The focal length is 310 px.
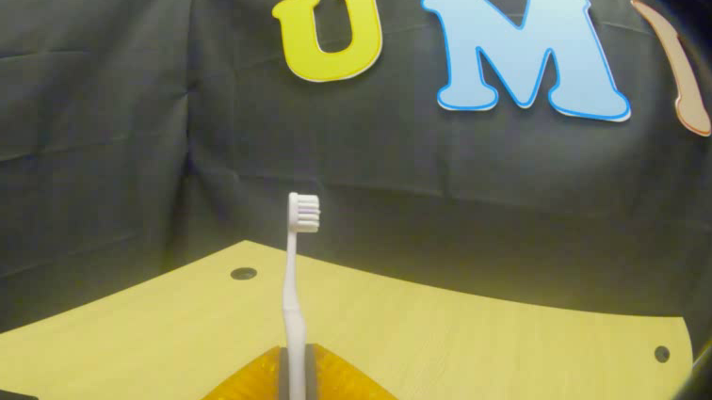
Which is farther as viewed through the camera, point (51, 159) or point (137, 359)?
point (51, 159)

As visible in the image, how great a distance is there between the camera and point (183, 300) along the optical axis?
413 millimetres

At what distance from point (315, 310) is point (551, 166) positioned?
457 millimetres

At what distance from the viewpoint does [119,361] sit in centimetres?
24.1

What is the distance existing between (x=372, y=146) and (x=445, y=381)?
1.554ft

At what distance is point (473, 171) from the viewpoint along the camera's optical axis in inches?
19.37

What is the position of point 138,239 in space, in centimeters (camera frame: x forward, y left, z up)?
(72.1, 63.8, -12.7)

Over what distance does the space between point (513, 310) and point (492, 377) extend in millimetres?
183

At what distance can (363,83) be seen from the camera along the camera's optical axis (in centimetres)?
57.5

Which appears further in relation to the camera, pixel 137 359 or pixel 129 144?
pixel 129 144

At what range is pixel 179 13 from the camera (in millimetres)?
708

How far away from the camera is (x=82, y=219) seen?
585 millimetres

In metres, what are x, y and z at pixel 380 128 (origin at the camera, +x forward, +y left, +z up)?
(0.574, -0.050, 0.157)

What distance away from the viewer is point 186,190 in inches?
32.72

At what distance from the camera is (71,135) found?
0.531m

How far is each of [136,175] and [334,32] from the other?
0.699 metres

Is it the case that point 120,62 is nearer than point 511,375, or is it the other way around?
point 511,375
